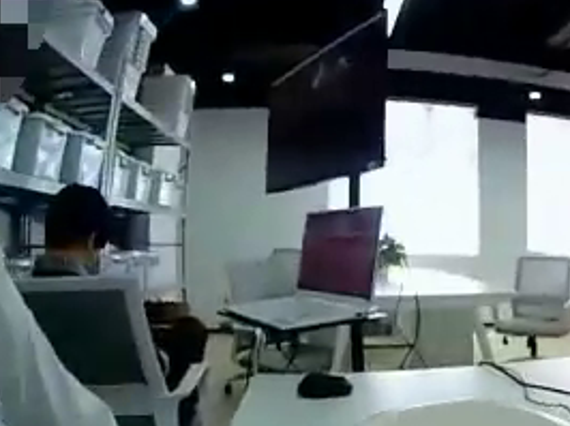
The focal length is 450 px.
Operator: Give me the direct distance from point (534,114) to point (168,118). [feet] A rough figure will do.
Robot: 13
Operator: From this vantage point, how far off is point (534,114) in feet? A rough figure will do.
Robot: 16
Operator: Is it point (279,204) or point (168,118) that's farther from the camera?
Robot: point (279,204)
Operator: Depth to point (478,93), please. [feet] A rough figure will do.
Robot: 16
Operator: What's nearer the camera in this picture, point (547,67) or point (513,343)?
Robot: point (513,343)
